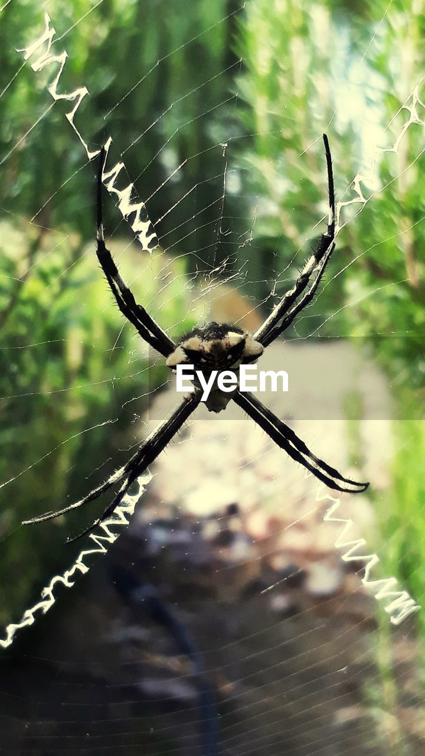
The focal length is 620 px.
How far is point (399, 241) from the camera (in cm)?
8.8
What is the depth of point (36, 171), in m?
0.088
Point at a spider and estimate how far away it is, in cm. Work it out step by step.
Position in the image: (213, 358)
Edge pixels: (74, 539), (328, 143)
Apparent span = √((328 − 74)² + (539 − 143)²) = 470 px
Actual span ≈ 5.8 cm
Distance = focal length × actual span / apparent span = 620 × 5.8 / 470 = 7.7 cm
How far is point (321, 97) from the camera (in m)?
0.090
